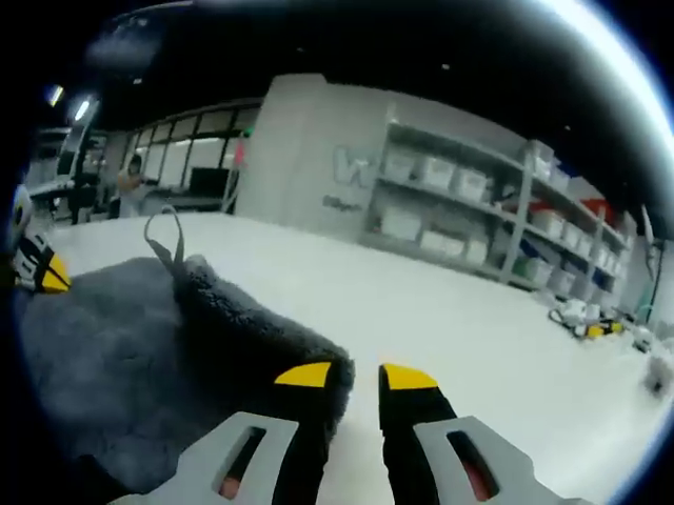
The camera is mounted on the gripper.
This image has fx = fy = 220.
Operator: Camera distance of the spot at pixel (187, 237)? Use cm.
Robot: 45 centimeters.
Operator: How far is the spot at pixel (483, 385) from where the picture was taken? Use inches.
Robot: 7 inches.
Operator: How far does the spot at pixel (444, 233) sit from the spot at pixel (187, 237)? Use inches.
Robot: 98 inches.
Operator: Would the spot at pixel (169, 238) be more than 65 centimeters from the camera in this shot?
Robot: No.
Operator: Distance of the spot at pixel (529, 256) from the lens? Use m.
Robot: 2.32 meters.
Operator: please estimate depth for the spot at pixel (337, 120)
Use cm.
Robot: 234 centimeters.
